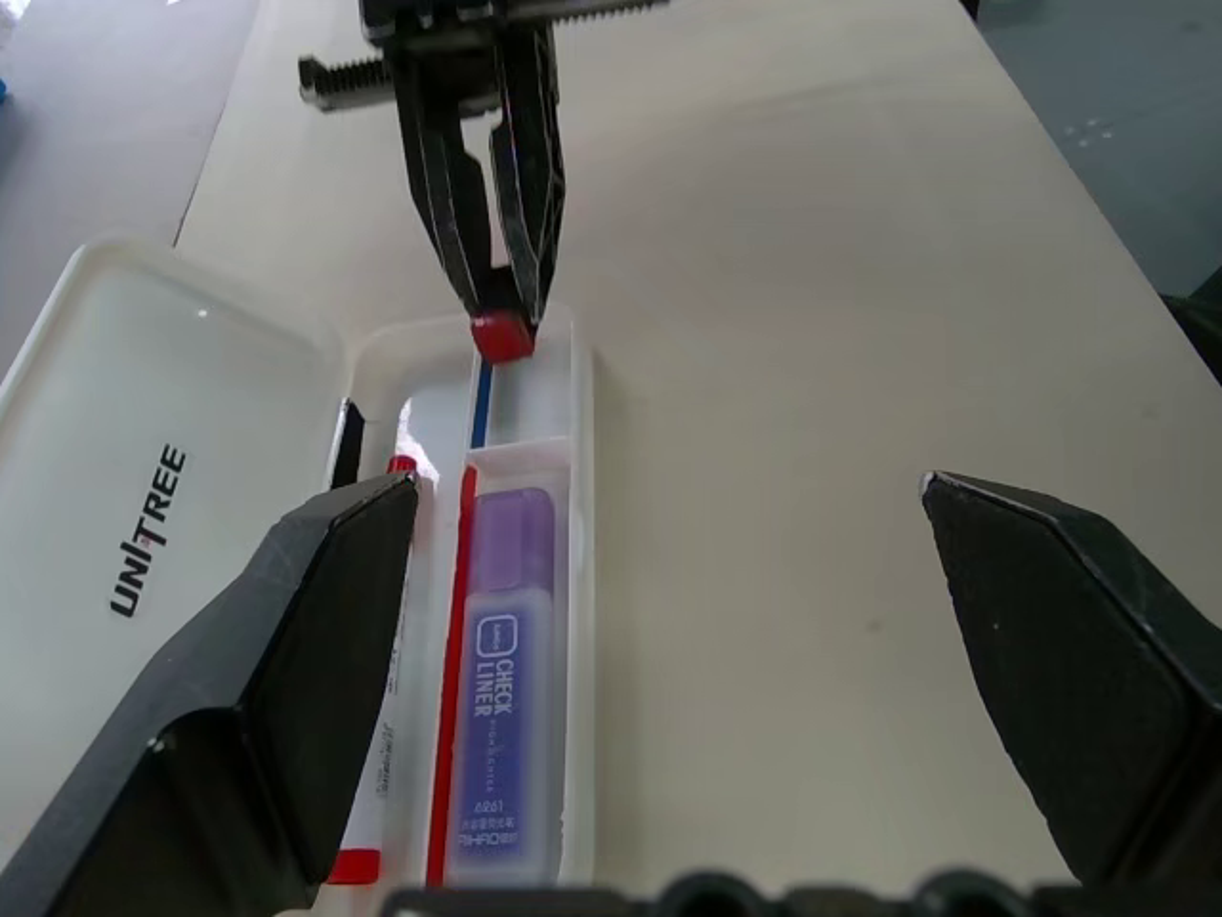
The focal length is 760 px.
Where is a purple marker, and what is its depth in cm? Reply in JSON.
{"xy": [506, 768], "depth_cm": 19.7}
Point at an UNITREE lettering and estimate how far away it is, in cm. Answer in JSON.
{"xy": [146, 539], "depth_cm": 21.4}
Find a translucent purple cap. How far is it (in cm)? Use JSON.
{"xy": [516, 520], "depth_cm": 23.8}
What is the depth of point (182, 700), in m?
0.060
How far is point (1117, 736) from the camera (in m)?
0.066
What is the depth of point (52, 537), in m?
0.198
